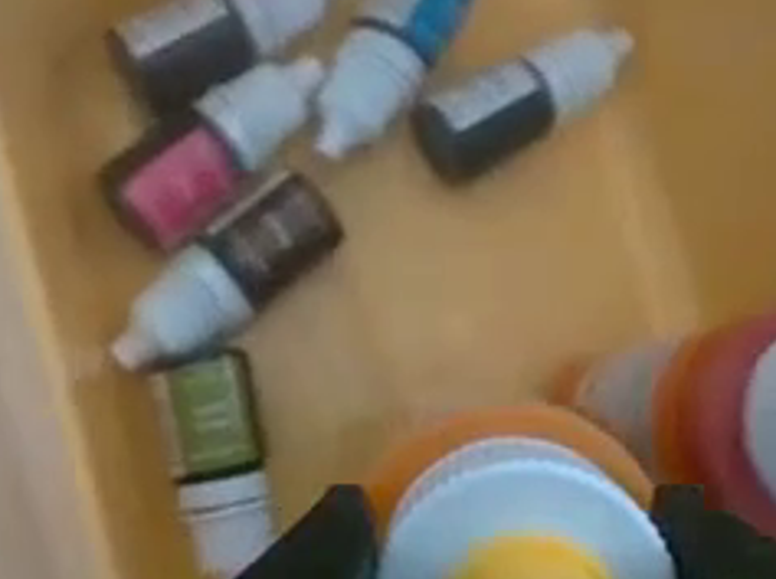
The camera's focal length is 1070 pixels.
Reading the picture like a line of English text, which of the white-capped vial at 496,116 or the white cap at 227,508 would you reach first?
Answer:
the white cap
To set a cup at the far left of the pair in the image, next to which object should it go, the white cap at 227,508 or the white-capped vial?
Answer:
the white cap
